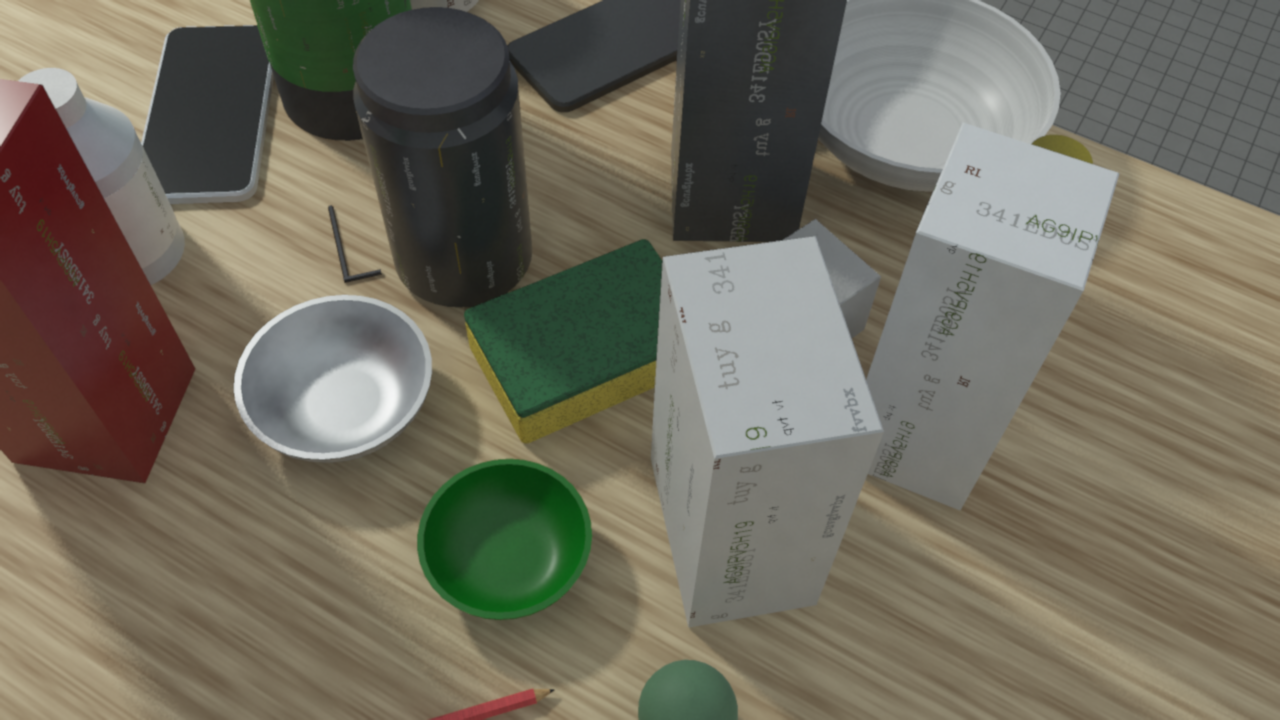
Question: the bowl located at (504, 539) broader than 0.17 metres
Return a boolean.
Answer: False

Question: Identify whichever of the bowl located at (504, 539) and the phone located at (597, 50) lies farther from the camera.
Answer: phone

